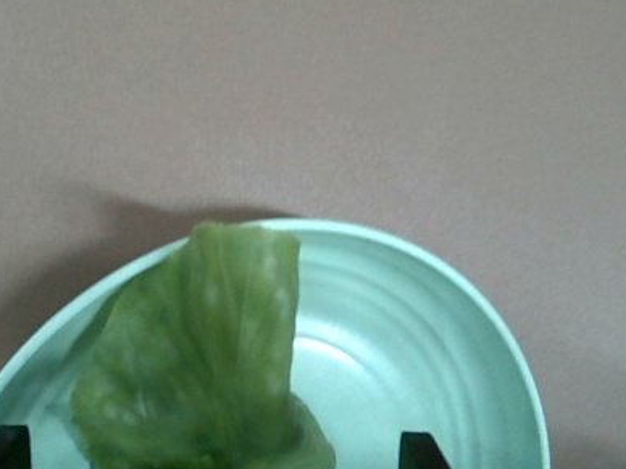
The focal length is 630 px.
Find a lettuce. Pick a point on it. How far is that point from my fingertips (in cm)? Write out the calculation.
Where the fingertips would meet: pixel (215, 460), depth ≈ 16.4 cm
Lettuce: pixel (200, 413), depth ≈ 16.2 cm
Forward = object depth - fingertip depth = 16.2 - 16.4 = -0.2 cm
Right of the fingertips ≈ -0.4 cm
Down from the fingertips ≈ -1.3 cm
Straight-line distance = sqrt(forward^2 + right^2 + down^2) = sqrt((-0.2)^2 + (-0.4)^2 + (-1.3)^2) = 1.4 cm
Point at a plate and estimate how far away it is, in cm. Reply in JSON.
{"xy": [442, 347], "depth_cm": 20.8}
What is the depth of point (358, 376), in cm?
21.1
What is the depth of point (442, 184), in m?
0.22
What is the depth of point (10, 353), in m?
0.17
